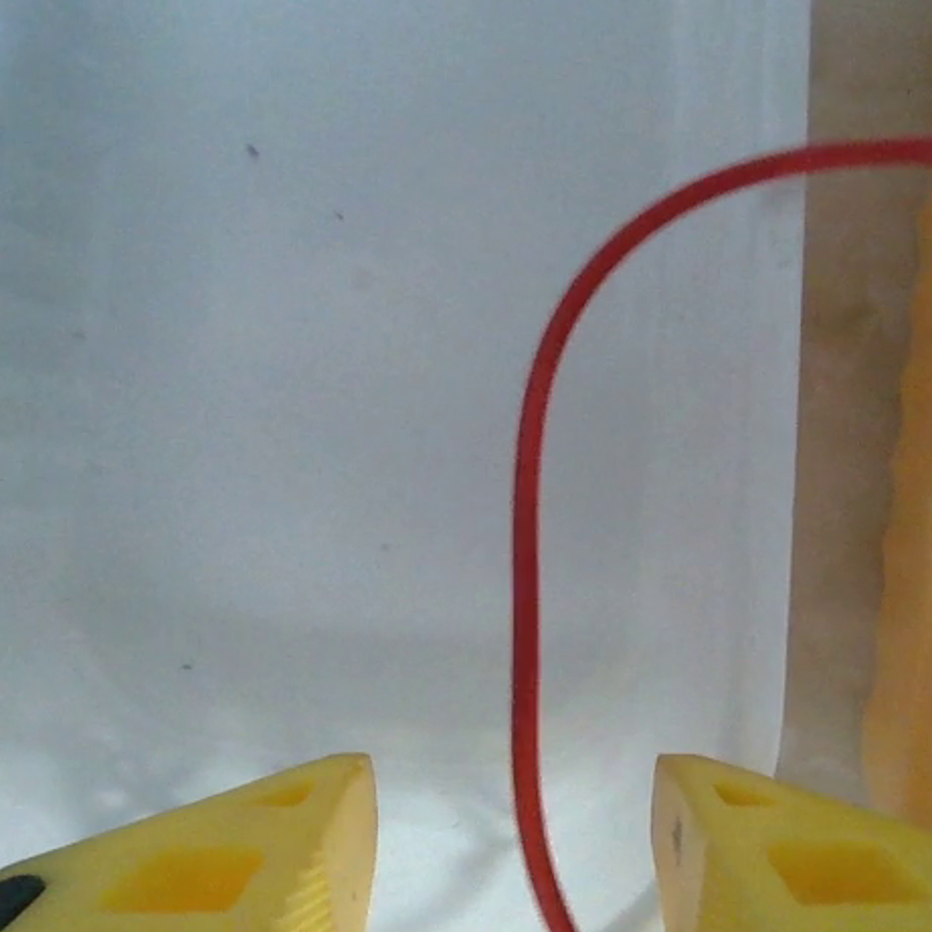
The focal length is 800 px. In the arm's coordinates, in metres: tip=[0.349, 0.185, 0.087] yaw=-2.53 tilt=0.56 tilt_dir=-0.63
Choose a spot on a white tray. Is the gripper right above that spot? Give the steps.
White tray: at (219, 263)
Going straight down, the gripper lands at: (580, 691)
Offset right in the image ~ -0.081 m
Offset up in the image ~ 0.095 m
Image right, in the arm's axes = (cos(yaw), sin(yaw)) = (cos(-2.53), sin(-2.53)) = (-0.819, -0.574)
Image up, in the arm's axes = (-sin(yaw), cos(yaw)) = (0.574, -0.819)
Move = offset right * image right + offset up * image up = -0.081 * (-0.819, -0.574) + 0.095 * (0.574, -0.819) = (0.121, -0.031) m
New position = tip + move = (0.349, 0.185) + (0.121, -0.031) = (0.470, 0.154) m
Distance to move = sqrt(0.121**2 + (-0.031)**2) = 0.125 m
Lined up (within 0.02 m)? 0.125 >= 0.02, so no
